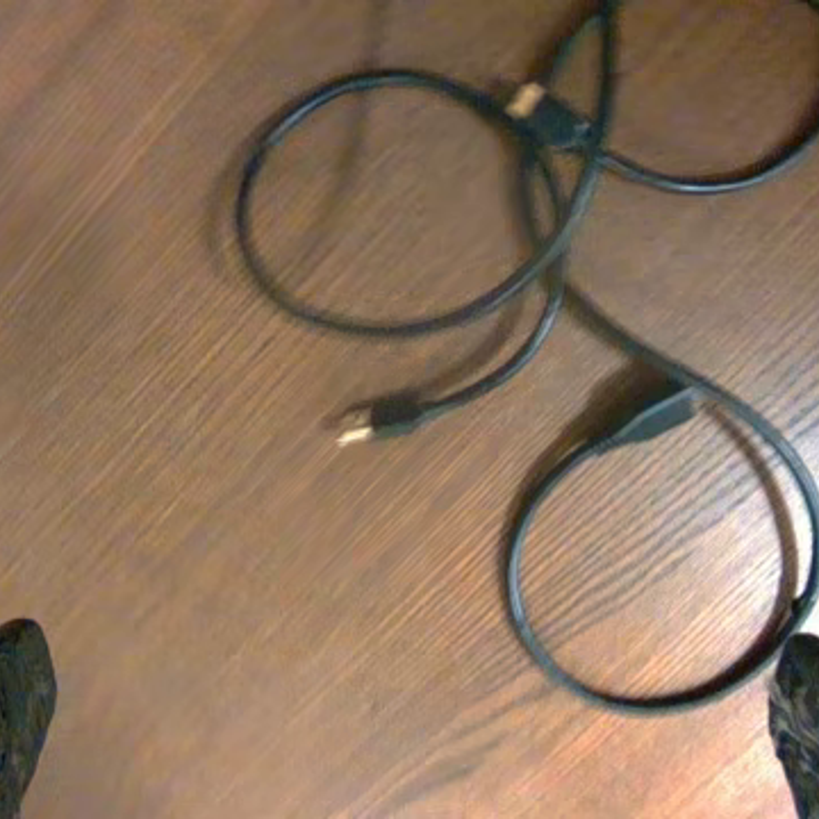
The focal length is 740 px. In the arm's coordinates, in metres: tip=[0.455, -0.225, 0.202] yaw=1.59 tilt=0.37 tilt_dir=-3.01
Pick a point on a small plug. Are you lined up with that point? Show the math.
Small plug: at (387, 419)
Going straight down, the gripper lands at: (445, 461)
Error right in the picture ≈ -0.024 m
Error up in the picture ≈ 0.017 m
Picture right, in the arm's axes = (cos(yaw), sin(yaw)) = (cos(1.59), sin(1.59)) = (-0.019, 1.000)
Picture up, in the arm's axes = (-sin(yaw), cos(yaw)) = (-1.000, -0.019)
Move = error right × picture right + error up × picture up = -0.024 × (-0.019, 1.000) + 0.017 × (-1.000, -0.019) = (-0.017, -0.024) m
New position = tip + move = (0.455, -0.225) + (-0.017, -0.024) = (0.438, -0.249) m
Distance to move = √((-0.017)² + (-0.024)²) = 0.029 m
Lined up (within 0.02 m)? 0.029 ≥ 0.02, so no
